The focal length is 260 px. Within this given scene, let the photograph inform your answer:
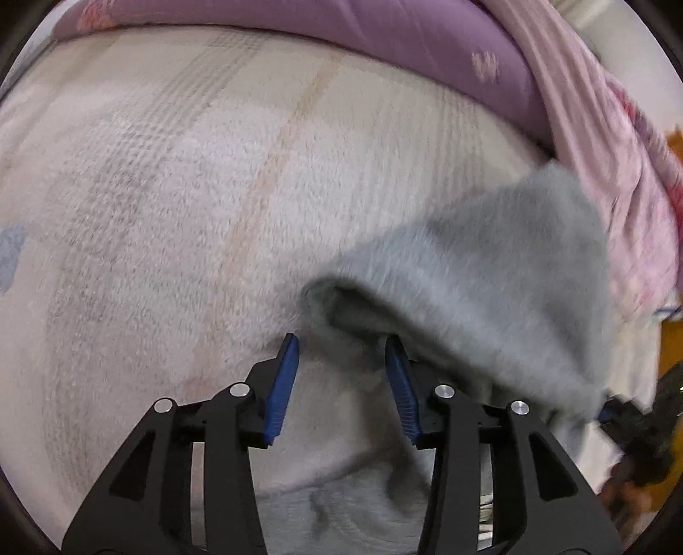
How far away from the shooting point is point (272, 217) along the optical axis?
0.119m

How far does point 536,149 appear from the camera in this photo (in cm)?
21.4

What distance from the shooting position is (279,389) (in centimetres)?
8.2

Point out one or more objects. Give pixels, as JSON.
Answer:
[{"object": "grey garment", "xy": [491, 273]}]

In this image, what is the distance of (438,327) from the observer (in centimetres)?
9.8

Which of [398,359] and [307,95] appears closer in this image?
[398,359]

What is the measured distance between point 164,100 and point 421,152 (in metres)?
0.178

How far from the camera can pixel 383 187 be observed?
0.141m

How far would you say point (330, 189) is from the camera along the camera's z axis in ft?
0.430

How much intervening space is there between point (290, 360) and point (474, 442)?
0.073 metres

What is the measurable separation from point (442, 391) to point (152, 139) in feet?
0.612

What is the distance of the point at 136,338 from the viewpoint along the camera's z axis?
8.9 cm

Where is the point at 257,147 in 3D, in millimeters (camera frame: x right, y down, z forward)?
(-46, -69, 124)

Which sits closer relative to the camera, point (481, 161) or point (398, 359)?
point (398, 359)

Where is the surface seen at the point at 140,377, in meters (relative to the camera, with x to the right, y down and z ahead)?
(-0.092, 0.047, 0.086)

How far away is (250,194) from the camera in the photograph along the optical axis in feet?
0.389

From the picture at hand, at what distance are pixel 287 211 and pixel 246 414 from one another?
3.60 inches

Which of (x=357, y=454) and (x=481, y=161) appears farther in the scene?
(x=481, y=161)
